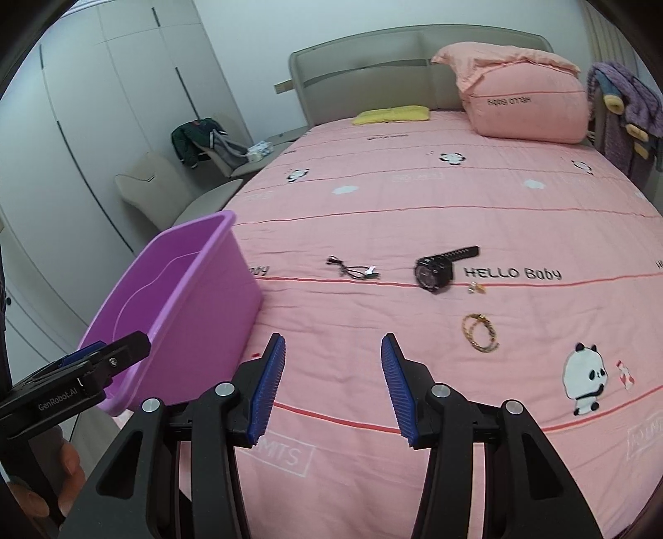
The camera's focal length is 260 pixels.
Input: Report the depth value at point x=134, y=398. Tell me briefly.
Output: About 18.1 centimetres.
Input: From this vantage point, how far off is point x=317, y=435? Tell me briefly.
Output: 28.1 centimetres or so.
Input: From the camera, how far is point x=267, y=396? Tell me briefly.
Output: Close to 8.3 centimetres.
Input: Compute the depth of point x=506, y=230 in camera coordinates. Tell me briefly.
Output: Maybe 43.8 centimetres.
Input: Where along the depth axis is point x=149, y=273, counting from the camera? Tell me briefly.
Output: Point x=149, y=273 sits about 43.2 centimetres away.
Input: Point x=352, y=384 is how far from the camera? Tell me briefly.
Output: About 32.1 centimetres.
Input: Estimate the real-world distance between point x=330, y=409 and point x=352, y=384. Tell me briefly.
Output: Around 4.4 centimetres, point to point.
